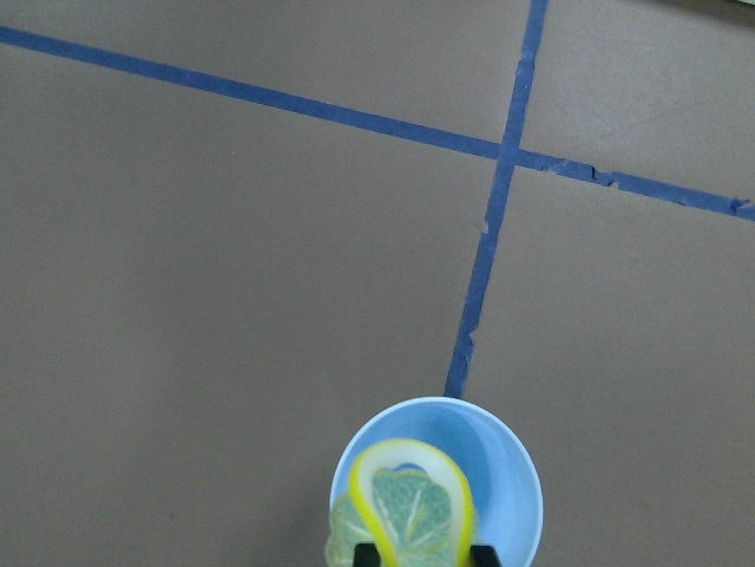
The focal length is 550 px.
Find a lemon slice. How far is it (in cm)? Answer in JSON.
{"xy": [392, 499], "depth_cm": 16.2}
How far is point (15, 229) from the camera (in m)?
0.296
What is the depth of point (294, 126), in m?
0.304
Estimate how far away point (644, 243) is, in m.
0.294
